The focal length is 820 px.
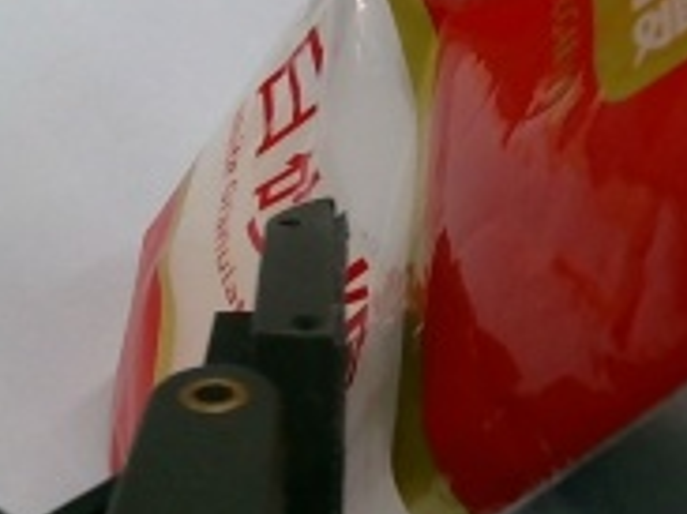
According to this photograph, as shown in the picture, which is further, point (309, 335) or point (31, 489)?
point (31, 489)

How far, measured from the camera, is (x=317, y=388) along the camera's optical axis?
8.1cm

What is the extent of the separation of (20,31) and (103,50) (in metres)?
0.027

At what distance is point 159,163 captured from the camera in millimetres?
253

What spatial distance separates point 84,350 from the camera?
0.212 meters

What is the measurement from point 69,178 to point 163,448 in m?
0.189

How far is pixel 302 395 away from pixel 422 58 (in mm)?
39

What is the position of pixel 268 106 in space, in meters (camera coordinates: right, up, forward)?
(-0.013, 0.026, 0.141)

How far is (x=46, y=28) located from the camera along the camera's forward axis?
267 mm

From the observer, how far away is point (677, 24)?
5.7 centimetres

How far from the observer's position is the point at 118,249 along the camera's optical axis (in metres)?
0.231

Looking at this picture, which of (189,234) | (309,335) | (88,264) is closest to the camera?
(309,335)

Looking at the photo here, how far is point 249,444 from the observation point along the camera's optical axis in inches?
2.63

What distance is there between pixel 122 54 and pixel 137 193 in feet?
0.190

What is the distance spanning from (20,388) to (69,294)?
0.098 ft

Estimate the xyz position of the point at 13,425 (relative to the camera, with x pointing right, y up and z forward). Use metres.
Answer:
(-0.081, -0.041, 0.195)

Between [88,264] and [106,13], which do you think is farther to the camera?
[106,13]

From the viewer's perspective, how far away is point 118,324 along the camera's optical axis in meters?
0.219

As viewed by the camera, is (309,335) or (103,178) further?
(103,178)

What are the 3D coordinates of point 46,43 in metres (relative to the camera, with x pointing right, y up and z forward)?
(-0.098, 0.070, 0.264)

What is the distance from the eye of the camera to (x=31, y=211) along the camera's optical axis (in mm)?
228

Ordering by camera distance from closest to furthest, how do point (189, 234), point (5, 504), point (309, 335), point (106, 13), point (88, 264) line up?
point (309, 335) → point (189, 234) → point (5, 504) → point (88, 264) → point (106, 13)

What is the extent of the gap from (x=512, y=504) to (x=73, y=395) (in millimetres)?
164
